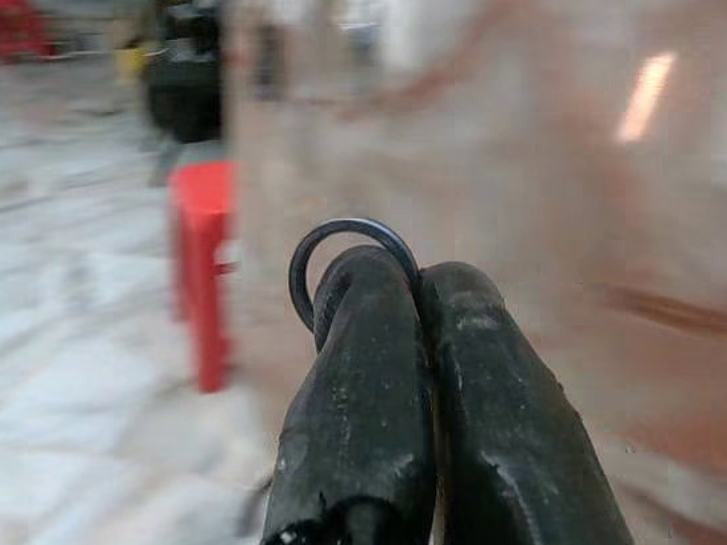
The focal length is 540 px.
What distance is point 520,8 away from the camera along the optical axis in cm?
23.1

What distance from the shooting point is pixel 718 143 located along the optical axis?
6.56 inches

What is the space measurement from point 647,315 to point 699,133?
68mm

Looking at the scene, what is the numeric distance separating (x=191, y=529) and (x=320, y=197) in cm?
72.0

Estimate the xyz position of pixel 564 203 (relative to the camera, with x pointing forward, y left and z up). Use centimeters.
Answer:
(22.7, -8.6, 3.0)

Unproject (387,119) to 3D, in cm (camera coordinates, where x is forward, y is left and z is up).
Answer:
(35.0, -1.5, 10.2)

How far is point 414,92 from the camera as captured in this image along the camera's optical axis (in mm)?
316

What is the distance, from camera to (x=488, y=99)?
259 millimetres

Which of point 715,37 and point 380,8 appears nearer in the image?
point 715,37

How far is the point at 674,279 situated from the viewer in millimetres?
189

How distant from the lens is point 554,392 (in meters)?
0.063

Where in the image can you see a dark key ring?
[322, 241]

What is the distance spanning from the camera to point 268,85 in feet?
1.781

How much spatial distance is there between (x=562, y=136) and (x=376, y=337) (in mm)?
188

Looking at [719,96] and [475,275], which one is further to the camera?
[719,96]

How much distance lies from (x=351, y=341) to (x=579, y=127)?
0.186 m

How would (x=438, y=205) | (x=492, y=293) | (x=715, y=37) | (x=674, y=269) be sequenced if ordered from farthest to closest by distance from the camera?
(x=438, y=205)
(x=674, y=269)
(x=715, y=37)
(x=492, y=293)

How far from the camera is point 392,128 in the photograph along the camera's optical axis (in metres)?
0.345
